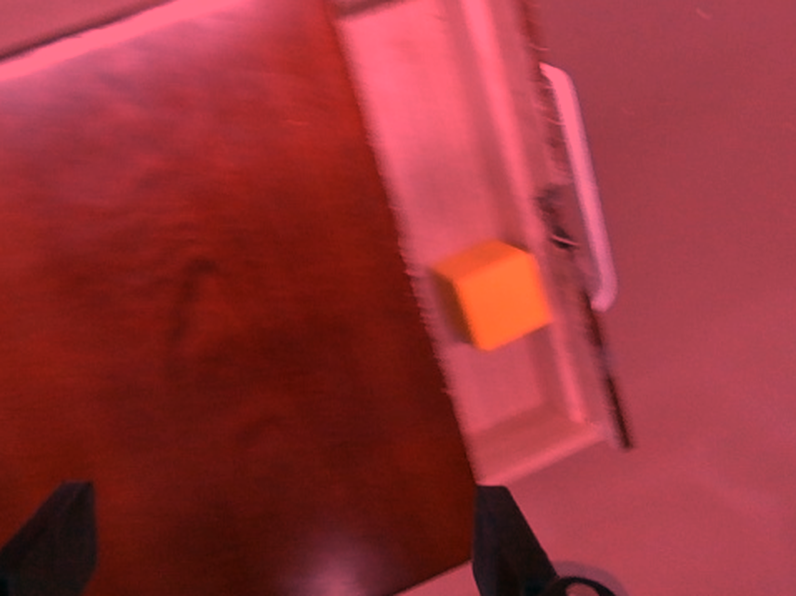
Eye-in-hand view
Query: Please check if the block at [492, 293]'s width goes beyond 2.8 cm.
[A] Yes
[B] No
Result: [A] Yes
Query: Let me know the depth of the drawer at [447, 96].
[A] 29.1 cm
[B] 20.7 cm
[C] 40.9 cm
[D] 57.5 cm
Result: [C] 40.9 cm
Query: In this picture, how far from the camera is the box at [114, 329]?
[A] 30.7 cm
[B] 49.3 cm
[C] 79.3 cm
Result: [A] 30.7 cm
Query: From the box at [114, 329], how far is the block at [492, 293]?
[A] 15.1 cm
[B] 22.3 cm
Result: [B] 22.3 cm
